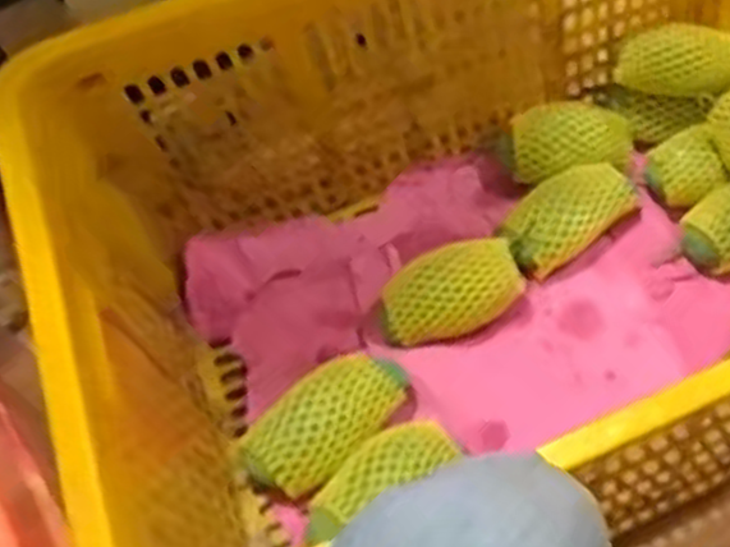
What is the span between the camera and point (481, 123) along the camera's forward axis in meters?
0.928

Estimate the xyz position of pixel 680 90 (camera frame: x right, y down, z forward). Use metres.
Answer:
(0.291, -0.170, 0.852)

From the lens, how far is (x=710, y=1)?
86.1cm

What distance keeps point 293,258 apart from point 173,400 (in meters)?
0.194

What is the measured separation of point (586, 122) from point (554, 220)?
4.81 inches

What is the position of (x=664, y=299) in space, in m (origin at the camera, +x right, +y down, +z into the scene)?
(0.272, 0.026, 0.855)

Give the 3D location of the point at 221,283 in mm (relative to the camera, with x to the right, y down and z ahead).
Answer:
(-119, 6, 913)

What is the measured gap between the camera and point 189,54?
0.741 meters

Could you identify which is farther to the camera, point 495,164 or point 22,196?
point 495,164

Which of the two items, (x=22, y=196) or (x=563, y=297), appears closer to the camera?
(x=22, y=196)

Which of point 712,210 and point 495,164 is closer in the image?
point 712,210

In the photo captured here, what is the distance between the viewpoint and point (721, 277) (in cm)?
83.6

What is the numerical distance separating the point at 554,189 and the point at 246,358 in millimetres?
306

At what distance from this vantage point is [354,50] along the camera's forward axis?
0.795 meters

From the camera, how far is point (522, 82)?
0.893 m

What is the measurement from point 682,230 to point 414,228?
254 millimetres

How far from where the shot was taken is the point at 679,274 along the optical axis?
0.853 m

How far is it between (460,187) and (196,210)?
0.241m

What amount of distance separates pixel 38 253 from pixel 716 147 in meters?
0.545

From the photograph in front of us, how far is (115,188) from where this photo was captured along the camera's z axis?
0.819 m

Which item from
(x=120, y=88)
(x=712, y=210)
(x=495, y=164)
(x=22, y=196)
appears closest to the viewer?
(x=22, y=196)

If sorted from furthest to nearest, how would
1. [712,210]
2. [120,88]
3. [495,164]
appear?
[495,164]
[712,210]
[120,88]

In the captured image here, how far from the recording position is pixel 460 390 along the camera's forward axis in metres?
0.867
